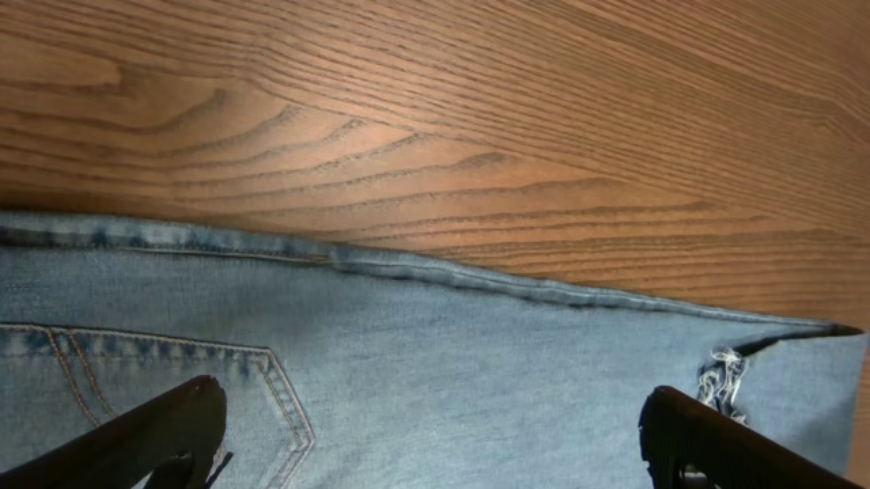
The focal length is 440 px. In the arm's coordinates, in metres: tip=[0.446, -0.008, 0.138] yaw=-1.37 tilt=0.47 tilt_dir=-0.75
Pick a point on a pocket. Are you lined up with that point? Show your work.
Pocket: at (83, 372)
Spot straight below the gripper: (325, 261)
Offset right in the picture ~ -0.109 m
Offset up in the picture ~ -0.043 m
Picture right, in the arm's axes = (cos(yaw), sin(yaw)) = (cos(-1.37), sin(-1.37)) = (0.199, -0.980)
Picture up, in the arm's axes = (-sin(yaw), cos(yaw)) = (0.980, 0.199)
Move = offset right * picture right + offset up * picture up = -0.109 * (0.199, -0.980) + (-0.043) * (0.980, 0.199) = (-0.064, 0.098) m
New position = tip + move = (0.446, -0.008) + (-0.064, 0.098) = (0.382, 0.090) m
Length of the move = sqrt((-0.064)**2 + 0.098**2) = 0.117 m
Lined up (within 0.02 m)? 0.117 >= 0.02, so no
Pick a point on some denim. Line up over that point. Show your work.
Denim: at (422, 372)
Spot straight below the gripper: (325, 261)
Offset right in the picture ~ 0.054 m
Offset up in the picture ~ -0.072 m
Picture right, in the arm's axes = (cos(yaw), sin(yaw)) = (cos(-1.37), sin(-1.37)) = (0.199, -0.980)
Picture up, in the arm's axes = (-sin(yaw), cos(yaw)) = (0.980, 0.199)
Move = offset right * picture right + offset up * picture up = 0.054 * (0.199, -0.980) + (-0.072) * (0.980, 0.199) = (-0.060, -0.067) m
New position = tip + move = (0.446, -0.008) + (-0.060, -0.067) = (0.386, -0.075) m
Length of the move = sqrt((-0.060)**2 + (-0.067)**2) = 0.090 m
Lined up to begin with (within 0.02 m)? 0.090 >= 0.02, so no
